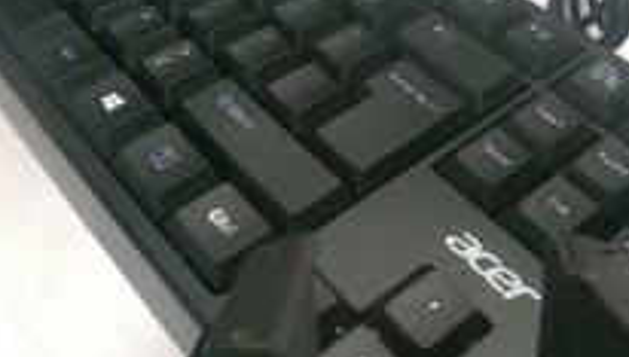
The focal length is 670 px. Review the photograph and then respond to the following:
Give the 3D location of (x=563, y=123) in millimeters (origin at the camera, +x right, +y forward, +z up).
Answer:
(59, 154, 13)

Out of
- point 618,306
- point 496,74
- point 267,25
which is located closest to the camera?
point 618,306

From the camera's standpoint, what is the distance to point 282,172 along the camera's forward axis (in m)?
0.150

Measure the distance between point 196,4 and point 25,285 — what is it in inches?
3.44

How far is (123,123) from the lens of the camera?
164 millimetres

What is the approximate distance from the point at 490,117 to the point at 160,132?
0.079 metres

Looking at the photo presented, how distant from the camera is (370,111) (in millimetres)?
160

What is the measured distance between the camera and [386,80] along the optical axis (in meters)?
0.167

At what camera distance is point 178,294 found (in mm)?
138

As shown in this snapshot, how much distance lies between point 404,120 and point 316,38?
0.039 m

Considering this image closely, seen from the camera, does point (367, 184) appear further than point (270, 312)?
Yes

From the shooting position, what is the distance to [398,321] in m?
0.125

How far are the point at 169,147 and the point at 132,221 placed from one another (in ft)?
0.063

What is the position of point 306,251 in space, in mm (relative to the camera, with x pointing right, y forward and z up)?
(-1, 95, -11)

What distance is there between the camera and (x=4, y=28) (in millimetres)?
193

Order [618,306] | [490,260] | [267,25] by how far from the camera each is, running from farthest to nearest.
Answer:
[267,25]
[490,260]
[618,306]

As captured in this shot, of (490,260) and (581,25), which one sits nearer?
(490,260)

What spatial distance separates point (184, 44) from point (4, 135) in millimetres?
56

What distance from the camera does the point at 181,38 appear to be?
19.0 cm

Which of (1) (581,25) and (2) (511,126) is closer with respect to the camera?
(2) (511,126)

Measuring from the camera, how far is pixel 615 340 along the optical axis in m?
0.071

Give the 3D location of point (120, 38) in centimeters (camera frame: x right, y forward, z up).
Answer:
(-5.0, 18.3, 3.6)

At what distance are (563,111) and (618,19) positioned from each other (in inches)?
2.06
